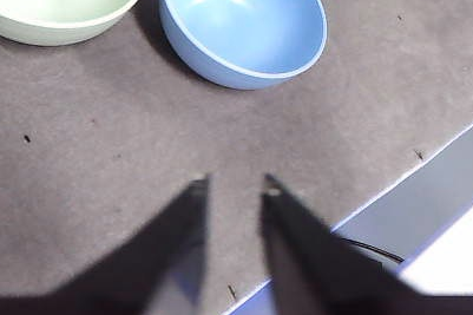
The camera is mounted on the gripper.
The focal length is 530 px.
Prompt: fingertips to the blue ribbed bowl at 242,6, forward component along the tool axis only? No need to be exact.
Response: 34 cm or so.

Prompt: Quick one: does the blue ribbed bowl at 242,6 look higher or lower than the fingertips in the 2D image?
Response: The blue ribbed bowl at 242,6 is higher in the 2D image.

